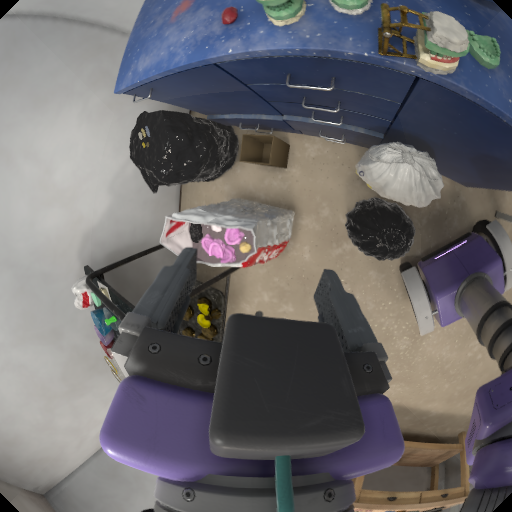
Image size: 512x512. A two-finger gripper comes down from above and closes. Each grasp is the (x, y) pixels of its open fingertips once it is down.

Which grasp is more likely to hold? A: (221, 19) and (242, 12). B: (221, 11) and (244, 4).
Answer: A

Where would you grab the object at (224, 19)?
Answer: [[220, 20], [244, 12]]

